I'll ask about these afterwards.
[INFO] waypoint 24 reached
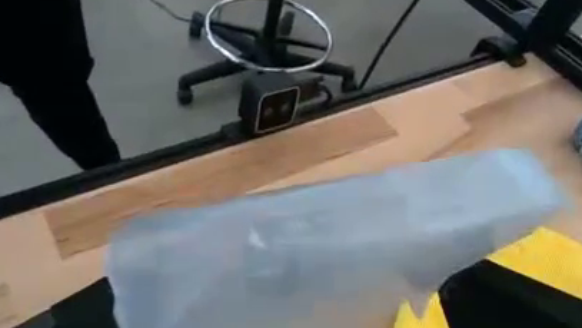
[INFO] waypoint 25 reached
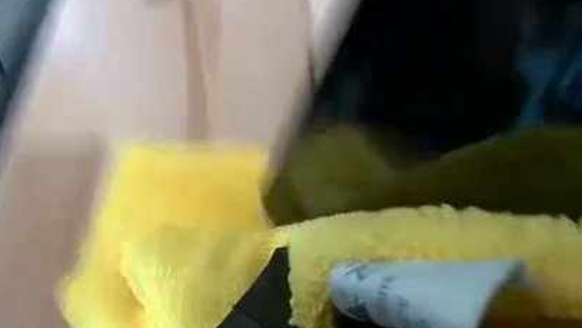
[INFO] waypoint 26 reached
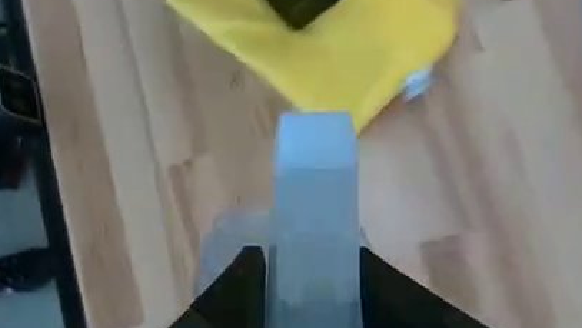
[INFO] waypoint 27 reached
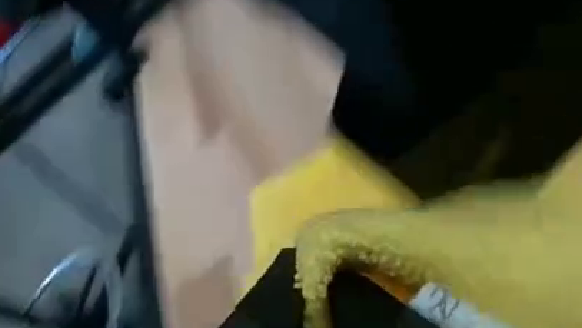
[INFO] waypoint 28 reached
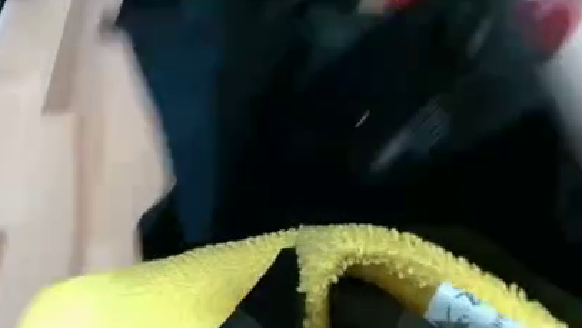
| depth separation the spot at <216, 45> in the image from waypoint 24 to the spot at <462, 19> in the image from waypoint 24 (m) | 0.779 |
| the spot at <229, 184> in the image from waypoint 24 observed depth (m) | 0.397 |
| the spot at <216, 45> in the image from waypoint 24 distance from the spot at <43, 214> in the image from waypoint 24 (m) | 1.464 |
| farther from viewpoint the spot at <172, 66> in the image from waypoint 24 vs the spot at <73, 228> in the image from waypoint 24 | spot at <172, 66> in the image from waypoint 24 |
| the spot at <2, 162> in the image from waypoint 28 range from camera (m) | 0.287 |
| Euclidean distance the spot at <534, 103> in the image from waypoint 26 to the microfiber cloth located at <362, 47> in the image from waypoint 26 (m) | 0.133 |
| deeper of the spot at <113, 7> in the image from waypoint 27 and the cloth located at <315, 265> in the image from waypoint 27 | spot at <113, 7> in the image from waypoint 27 |
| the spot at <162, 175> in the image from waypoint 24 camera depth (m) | 0.386 |
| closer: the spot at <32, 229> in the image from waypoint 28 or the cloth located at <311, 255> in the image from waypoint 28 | cloth located at <311, 255> in the image from waypoint 28 |
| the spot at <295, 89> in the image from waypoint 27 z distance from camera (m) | 0.312 |
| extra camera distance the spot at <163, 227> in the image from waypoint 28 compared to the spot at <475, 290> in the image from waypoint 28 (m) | 0.068 |
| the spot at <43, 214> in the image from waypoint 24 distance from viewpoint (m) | 0.337 |
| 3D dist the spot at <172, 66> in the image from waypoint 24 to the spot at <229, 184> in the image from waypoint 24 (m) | 1.552 |
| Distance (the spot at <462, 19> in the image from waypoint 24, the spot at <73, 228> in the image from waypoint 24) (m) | 2.532 |
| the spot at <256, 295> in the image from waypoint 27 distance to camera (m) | 0.077 |
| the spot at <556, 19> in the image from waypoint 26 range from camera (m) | 0.362 |
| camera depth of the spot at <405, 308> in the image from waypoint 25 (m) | 0.063 |
